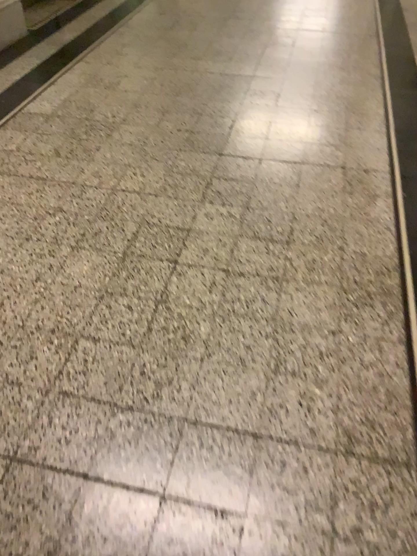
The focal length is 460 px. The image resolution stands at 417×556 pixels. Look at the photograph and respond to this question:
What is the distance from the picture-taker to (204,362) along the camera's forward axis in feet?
4.58

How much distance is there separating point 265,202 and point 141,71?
1675 mm

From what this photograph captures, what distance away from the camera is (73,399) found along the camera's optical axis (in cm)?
130

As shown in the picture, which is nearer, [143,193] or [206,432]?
[206,432]

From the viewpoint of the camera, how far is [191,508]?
3.58 feet

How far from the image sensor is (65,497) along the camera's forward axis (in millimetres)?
1113

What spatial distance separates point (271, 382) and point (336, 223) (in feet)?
2.72

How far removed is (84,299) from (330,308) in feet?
2.74

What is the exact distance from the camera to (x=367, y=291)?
1.62 meters

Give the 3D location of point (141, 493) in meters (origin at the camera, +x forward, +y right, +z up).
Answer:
(1.12, -0.16, -0.54)

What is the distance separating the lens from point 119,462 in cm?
117

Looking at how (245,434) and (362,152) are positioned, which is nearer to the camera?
(245,434)

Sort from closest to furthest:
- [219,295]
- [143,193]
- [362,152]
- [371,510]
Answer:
[371,510] → [219,295] → [143,193] → [362,152]

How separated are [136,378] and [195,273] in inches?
18.7

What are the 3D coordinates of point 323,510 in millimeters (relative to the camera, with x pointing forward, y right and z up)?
(1090, 274, -563)

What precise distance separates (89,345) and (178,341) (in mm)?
278

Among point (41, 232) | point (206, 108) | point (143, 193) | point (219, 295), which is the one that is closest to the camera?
point (219, 295)

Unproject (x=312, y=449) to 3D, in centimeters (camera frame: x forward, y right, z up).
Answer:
(120, 27, -46)

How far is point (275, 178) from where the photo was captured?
84.5 inches

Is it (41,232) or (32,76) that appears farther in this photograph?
(32,76)

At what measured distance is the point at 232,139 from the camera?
7.95 feet

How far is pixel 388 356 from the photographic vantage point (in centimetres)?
141

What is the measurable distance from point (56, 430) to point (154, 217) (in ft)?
3.17
